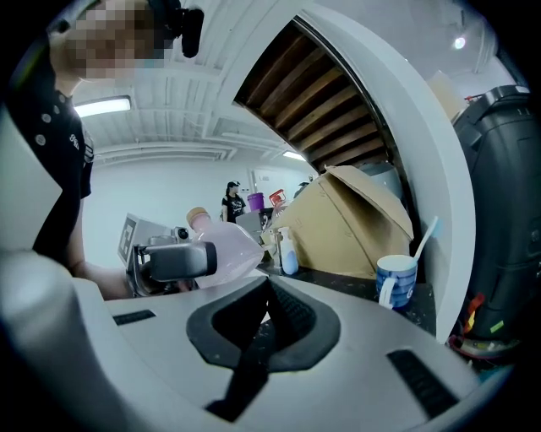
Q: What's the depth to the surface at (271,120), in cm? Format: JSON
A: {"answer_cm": 174.6}
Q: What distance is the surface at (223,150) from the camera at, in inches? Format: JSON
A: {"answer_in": 94.3}
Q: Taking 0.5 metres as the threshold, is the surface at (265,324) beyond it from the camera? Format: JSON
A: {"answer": false}
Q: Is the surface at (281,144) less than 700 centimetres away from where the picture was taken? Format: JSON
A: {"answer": true}
